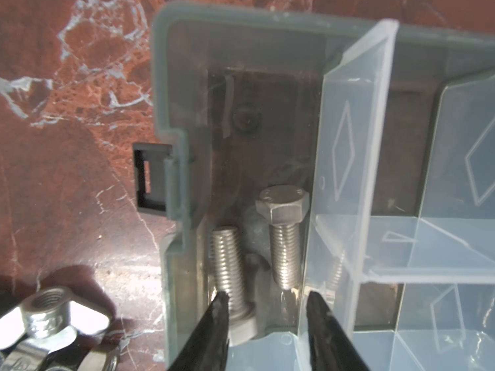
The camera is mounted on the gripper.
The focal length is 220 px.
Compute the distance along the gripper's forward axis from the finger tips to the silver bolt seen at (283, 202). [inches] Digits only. 1
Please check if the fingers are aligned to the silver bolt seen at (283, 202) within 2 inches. Yes.
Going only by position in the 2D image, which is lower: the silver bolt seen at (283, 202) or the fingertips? The fingertips.
